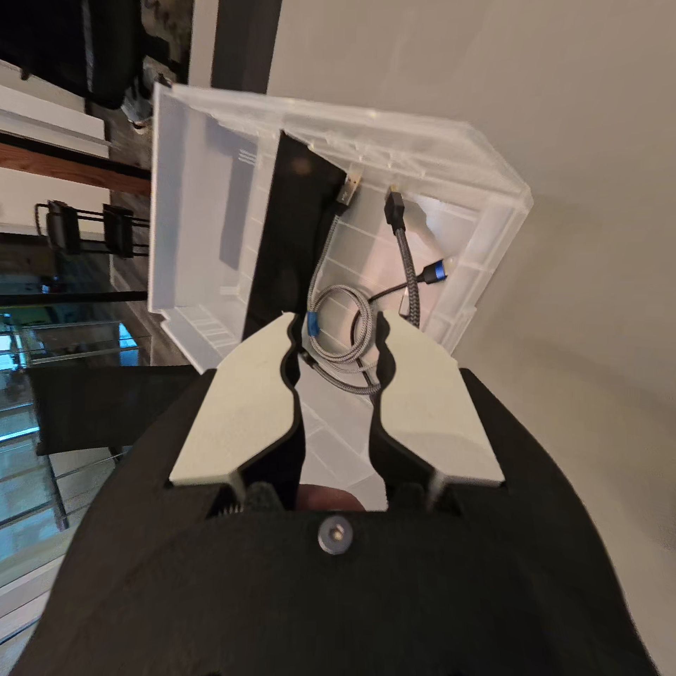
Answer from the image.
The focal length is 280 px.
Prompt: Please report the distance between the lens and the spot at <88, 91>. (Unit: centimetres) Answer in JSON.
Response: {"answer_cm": 133.8}

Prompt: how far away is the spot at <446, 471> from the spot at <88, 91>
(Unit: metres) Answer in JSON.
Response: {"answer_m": 2.120}

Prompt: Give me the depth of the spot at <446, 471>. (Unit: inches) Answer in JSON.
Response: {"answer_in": 2.5}

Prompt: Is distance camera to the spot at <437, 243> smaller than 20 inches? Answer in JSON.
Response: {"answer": true}

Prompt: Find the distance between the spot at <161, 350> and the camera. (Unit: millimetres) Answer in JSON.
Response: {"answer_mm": 2810}

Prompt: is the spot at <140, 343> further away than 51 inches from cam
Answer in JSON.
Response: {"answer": true}

